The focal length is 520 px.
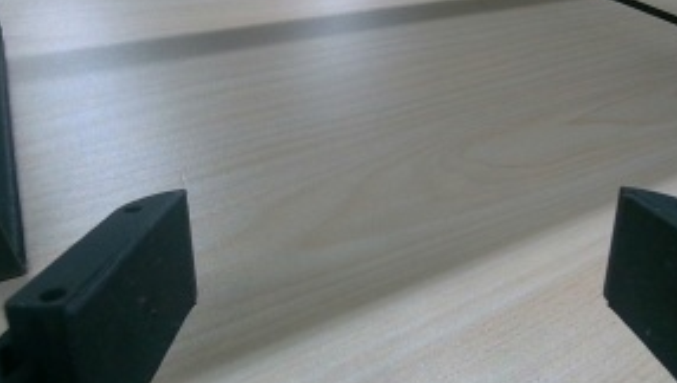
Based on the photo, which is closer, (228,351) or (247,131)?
(228,351)

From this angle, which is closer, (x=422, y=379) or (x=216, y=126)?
(x=422, y=379)

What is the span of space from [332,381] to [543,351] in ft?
0.241

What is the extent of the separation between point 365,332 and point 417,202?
79 mm

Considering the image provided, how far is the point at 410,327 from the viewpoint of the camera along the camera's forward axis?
18.5cm

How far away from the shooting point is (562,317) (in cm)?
18.7

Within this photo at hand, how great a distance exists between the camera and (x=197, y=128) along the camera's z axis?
0.935 feet

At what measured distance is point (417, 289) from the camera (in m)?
0.199

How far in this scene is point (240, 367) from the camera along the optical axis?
0.172 m

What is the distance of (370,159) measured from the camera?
0.268m

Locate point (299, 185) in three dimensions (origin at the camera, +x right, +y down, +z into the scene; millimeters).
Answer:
(-19, -3, 249)

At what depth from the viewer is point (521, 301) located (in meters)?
0.194

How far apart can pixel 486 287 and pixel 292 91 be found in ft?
0.593

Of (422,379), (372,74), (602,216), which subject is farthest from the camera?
(372,74)

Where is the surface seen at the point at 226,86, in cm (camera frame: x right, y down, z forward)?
(-7.0, -6.6, 32.2)

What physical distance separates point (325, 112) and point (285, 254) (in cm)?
11.8

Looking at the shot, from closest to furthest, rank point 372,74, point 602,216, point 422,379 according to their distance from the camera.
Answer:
point 422,379 < point 602,216 < point 372,74

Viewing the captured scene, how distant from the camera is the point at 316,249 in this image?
21.6cm

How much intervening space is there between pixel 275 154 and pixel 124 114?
3.71 inches

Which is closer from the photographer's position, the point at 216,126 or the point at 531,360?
the point at 531,360

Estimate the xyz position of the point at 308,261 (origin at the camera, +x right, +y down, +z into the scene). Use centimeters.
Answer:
(-1.2, 2.8, 21.0)

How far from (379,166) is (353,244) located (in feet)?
0.194

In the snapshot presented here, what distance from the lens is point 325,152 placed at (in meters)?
0.271
